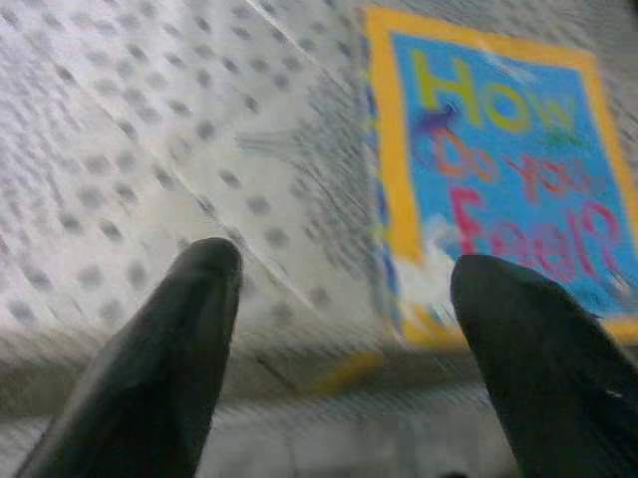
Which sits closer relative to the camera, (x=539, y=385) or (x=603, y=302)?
(x=539, y=385)

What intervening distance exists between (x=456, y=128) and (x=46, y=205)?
6.92 inches

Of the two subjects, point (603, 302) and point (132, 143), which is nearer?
point (132, 143)

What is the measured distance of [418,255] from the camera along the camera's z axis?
0.168m

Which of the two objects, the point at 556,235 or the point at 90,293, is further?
the point at 556,235

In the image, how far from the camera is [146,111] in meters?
0.163

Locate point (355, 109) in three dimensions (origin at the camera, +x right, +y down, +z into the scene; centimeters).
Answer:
(1.5, -5.9, 18.5)

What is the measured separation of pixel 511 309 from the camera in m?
0.076

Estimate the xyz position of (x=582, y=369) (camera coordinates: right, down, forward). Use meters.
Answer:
(0.039, 0.020, 0.060)

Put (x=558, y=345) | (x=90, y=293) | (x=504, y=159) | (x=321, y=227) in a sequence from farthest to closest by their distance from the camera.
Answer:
(x=504, y=159)
(x=321, y=227)
(x=90, y=293)
(x=558, y=345)

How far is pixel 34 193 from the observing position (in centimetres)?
14.3

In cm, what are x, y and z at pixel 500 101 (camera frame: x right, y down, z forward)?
(9.2, -7.2, 21.0)

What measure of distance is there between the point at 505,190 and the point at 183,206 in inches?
5.65

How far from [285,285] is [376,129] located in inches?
3.33

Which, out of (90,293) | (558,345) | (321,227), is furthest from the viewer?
(321,227)

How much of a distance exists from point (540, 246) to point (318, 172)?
107mm

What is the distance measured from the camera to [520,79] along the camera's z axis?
220 mm

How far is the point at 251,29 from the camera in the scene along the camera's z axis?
18.9 centimetres

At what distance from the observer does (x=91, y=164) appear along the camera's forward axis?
0.495 ft

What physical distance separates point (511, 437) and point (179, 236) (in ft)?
0.398

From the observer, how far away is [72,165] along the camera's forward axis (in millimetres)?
149

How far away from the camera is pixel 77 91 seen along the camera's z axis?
15.9 centimetres
